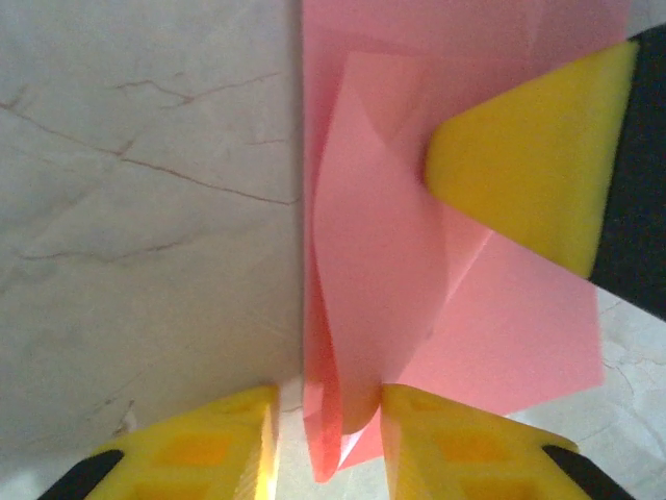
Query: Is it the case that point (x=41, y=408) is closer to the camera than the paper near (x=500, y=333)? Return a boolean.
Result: True
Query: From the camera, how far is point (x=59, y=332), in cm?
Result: 6.9
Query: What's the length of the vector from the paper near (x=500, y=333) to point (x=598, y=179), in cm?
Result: 7.5
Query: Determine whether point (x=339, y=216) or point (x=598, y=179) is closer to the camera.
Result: point (x=598, y=179)
